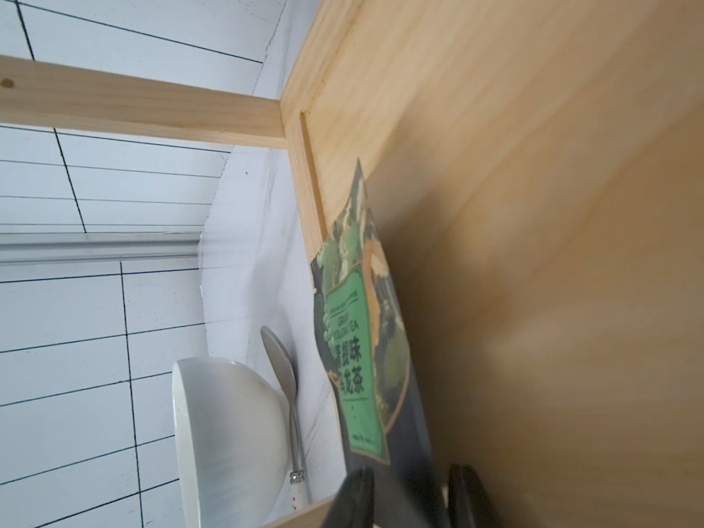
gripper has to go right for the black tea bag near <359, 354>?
No.

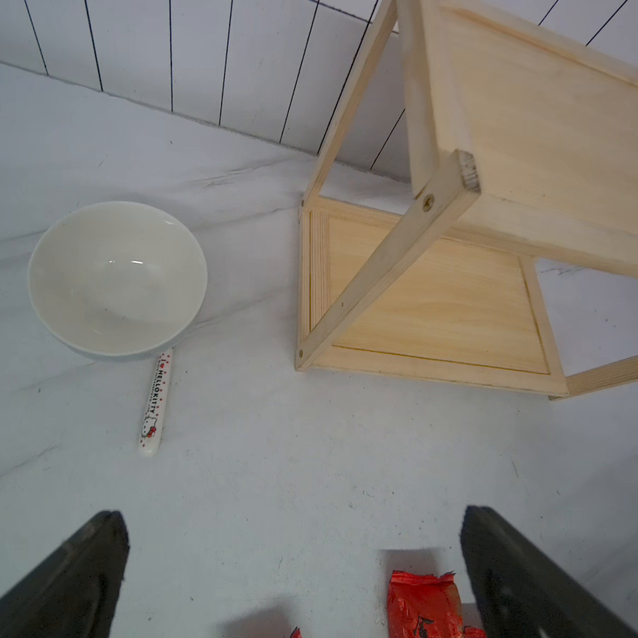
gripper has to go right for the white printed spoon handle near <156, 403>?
No.

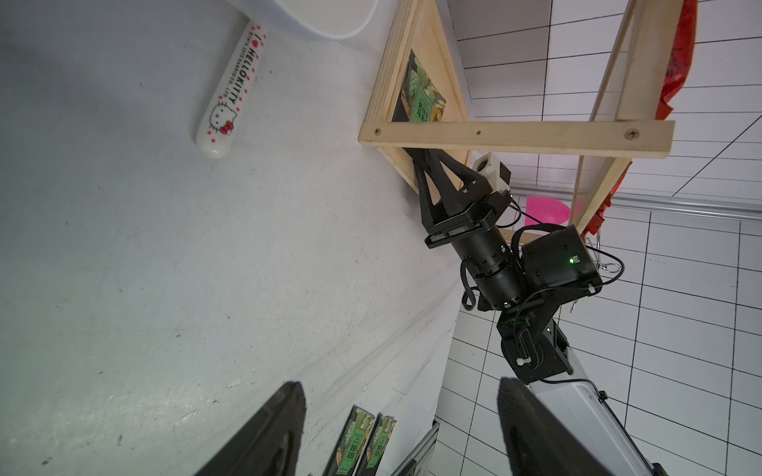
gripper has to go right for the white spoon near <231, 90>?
No.

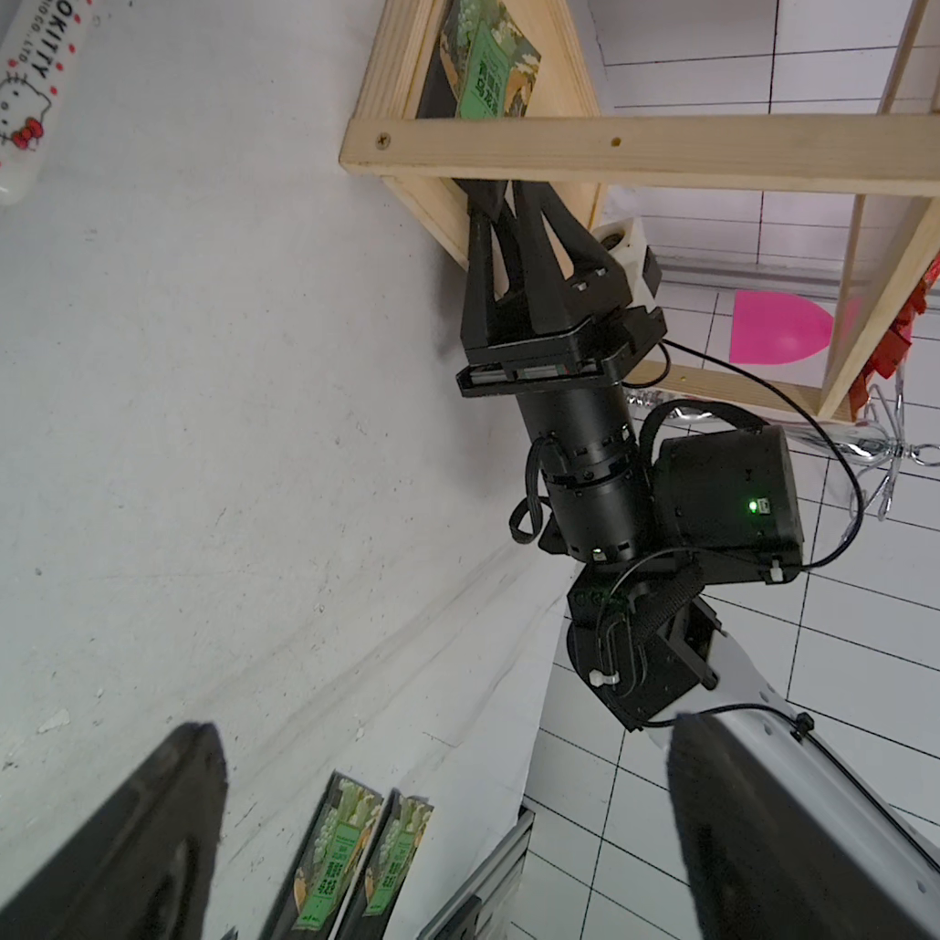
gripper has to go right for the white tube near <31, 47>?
No.

